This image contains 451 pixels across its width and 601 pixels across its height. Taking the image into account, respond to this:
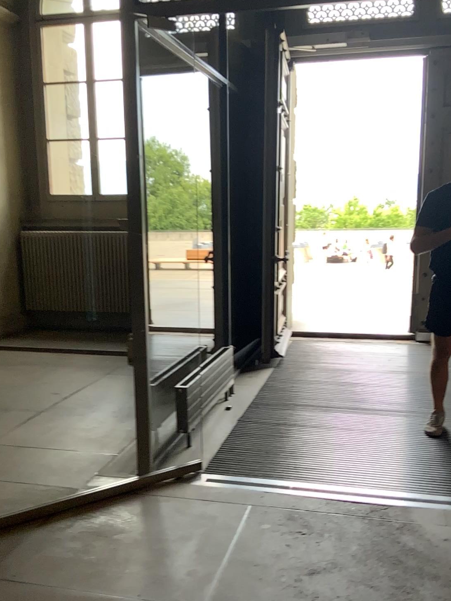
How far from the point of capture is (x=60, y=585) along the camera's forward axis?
7.99ft

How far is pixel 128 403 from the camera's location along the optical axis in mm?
4659

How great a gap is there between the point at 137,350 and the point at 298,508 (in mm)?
1123

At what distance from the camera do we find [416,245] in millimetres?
3889

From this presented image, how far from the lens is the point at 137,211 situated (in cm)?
326

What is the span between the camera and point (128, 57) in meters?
3.21

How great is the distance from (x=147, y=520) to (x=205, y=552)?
404 mm

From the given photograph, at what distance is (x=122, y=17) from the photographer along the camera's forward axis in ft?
10.6

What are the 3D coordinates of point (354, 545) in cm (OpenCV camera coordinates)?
(55, 104, 273)

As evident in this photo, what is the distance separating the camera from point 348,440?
3.96m

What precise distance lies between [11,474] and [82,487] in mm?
430

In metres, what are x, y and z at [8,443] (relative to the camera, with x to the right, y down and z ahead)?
(-1.32, 0.87, 3.92)

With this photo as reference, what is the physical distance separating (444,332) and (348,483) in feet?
3.93

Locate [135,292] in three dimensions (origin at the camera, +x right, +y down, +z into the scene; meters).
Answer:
(-0.46, -0.04, 3.35)

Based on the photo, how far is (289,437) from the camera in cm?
403

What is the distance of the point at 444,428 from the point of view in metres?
4.13

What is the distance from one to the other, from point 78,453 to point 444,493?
79.8 inches
